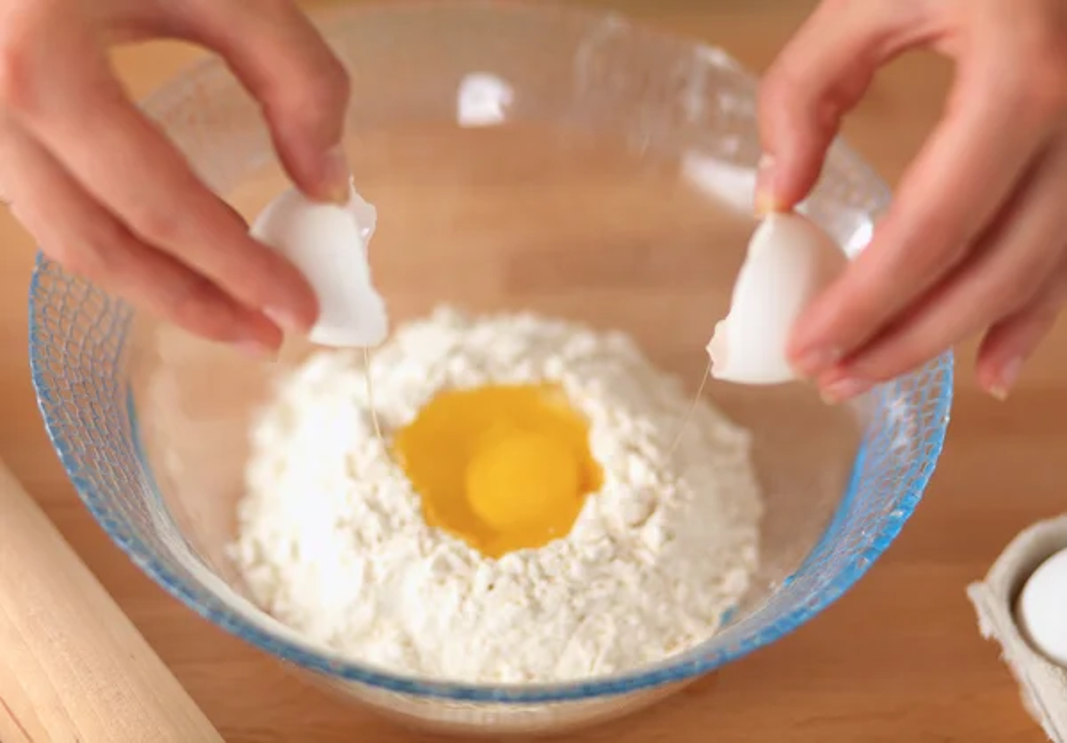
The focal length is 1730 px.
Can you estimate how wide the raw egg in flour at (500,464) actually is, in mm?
approx. 61 mm

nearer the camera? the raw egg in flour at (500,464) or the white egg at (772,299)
the white egg

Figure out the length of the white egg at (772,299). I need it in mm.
approx. 44 mm

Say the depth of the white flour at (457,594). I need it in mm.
approx. 469 mm

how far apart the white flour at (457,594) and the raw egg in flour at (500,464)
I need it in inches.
approx. 1.9 in

